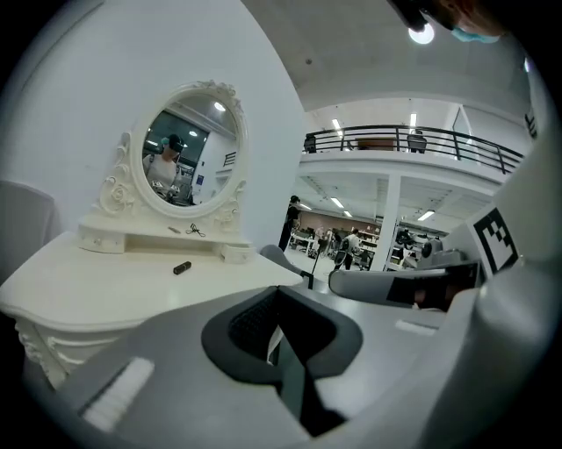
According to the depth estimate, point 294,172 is 1.14 metres from the camera.
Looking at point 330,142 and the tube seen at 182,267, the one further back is point 330,142.
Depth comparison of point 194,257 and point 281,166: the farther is point 281,166.
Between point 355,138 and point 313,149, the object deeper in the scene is point 313,149.
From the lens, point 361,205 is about 4.07 metres away.
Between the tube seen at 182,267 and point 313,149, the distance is 3.88 metres.
